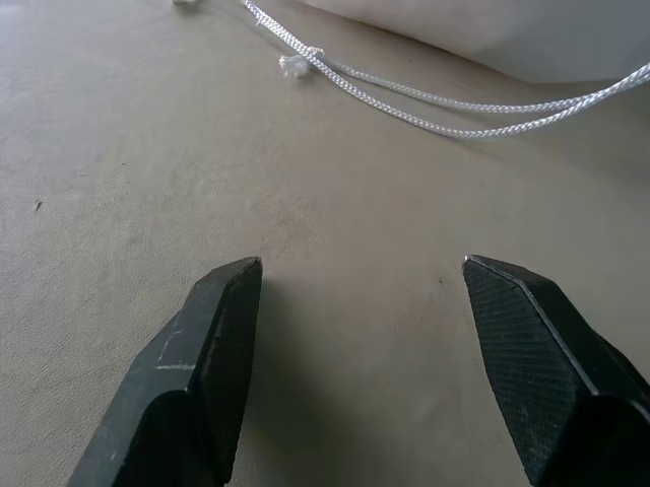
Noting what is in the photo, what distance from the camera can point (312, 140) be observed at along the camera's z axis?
142 mm

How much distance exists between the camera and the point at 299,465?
0.081 m

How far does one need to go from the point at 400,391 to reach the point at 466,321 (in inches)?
1.15

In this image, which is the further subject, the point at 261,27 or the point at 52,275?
the point at 261,27

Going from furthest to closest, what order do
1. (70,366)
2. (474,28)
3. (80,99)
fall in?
(474,28), (80,99), (70,366)

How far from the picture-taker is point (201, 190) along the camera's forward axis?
0.119 meters

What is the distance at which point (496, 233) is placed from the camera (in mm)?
135

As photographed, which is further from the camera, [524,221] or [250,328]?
[524,221]

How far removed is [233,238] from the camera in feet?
0.368

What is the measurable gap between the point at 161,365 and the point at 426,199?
0.103 m

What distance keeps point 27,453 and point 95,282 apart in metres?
0.037

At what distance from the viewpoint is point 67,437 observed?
3.06 inches

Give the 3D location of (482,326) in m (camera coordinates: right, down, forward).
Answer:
(0.037, 0.019, 0.093)

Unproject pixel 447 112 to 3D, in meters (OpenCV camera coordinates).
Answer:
(0.052, -0.056, 0.168)

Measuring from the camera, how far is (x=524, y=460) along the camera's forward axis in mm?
72

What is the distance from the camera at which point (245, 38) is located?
16.5 centimetres

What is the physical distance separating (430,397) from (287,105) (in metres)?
0.111

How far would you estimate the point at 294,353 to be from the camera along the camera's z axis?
3.77 inches

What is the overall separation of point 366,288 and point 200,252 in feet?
0.151

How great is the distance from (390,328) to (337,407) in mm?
25

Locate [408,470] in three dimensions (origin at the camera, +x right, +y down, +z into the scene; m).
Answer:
(0.018, 0.048, 0.085)

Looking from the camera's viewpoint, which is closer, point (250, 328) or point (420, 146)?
point (250, 328)

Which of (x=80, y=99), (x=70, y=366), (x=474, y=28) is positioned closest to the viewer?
(x=70, y=366)
